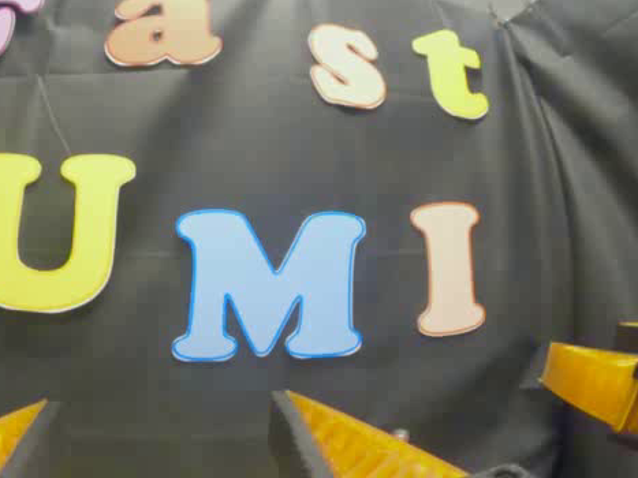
From the viewpoint of this photo, the spot at pixel 314,67 is 98.4 cm away.
From the viewpoint of this photo, the spot at pixel 116,137 is 78.2 cm away.
From the viewpoint of this photo, the spot at pixel 525,124 is 123.4 cm away.
